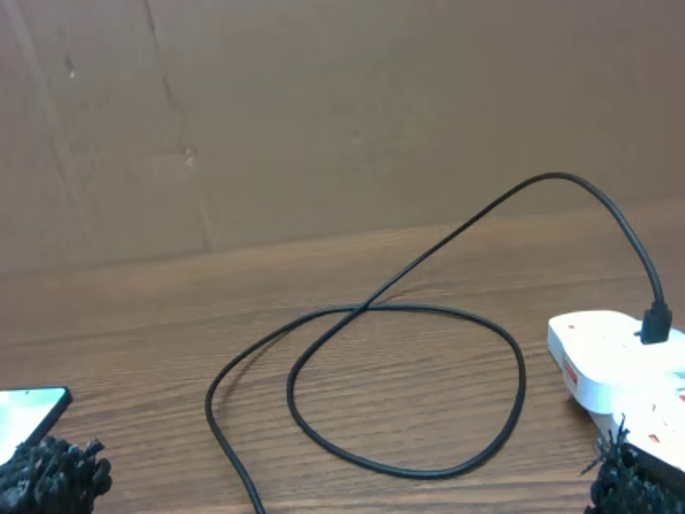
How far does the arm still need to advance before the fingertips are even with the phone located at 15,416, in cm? 24.4
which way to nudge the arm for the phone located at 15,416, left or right left
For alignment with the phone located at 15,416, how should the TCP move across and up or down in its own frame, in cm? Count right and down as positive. (-25.8, 19.3)
